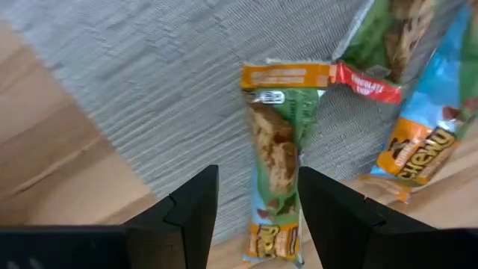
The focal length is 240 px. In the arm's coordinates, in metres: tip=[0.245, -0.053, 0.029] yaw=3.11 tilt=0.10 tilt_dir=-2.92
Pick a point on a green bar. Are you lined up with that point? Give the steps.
Green bar: at (278, 160)
Going straight down, the gripper lands at: (257, 162)
Error right in the image: about 0.010 m
Error up in the image: about 0.001 m
Image right, in the arm's axes = (cos(yaw), sin(yaw)) = (cos(3.11), sin(3.11)) = (-1.000, 0.032)
Image up, in the arm's axes = (-sin(yaw), cos(yaw)) = (-0.032, -1.000)
Move = error right * image right + error up * image up = 0.010 * (-1.000, 0.032) + 0.001 * (-0.032, -1.000) = (-0.010, -0.001) m
Goal = tip + move = (0.245, -0.053) + (-0.010, -0.001) = (0.235, -0.054) m
Distance to move = sqrt((-0.010)^2 + (-0.001)^2) = 0.010 m
Lined up (within 0.02 m)? 0.010 < 0.02, so yes
